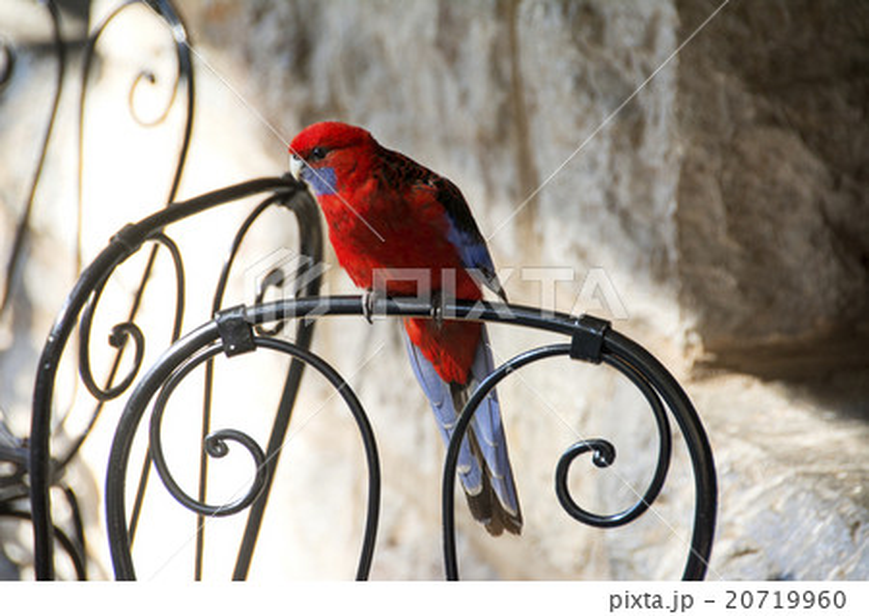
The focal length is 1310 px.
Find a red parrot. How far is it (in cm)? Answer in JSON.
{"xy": [452, 261], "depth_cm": 96.1}
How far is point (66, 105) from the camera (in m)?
1.20
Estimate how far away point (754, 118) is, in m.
1.03
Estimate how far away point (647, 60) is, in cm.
102.3
